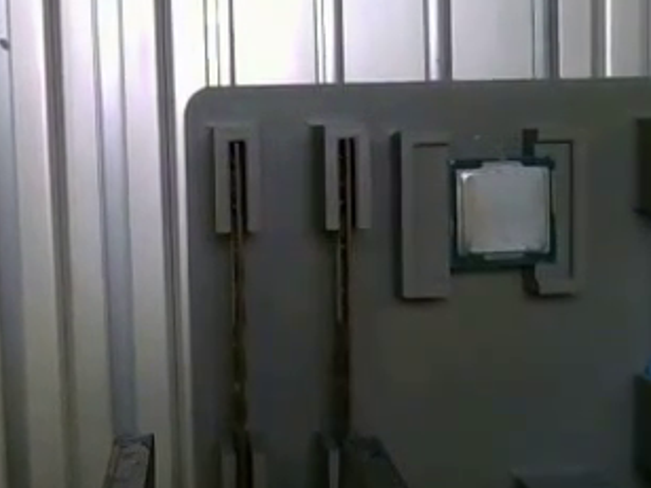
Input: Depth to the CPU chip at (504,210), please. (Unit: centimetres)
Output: 29.7
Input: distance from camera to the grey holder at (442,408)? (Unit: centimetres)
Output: 31.3
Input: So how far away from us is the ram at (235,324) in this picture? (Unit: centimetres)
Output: 29.6
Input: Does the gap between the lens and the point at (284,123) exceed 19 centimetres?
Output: yes
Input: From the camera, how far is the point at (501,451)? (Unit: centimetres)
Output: 31.9
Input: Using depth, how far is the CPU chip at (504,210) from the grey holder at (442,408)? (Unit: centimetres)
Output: 7.5
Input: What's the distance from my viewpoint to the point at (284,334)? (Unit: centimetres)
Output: 30.0
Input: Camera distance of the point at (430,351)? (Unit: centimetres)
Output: 31.0
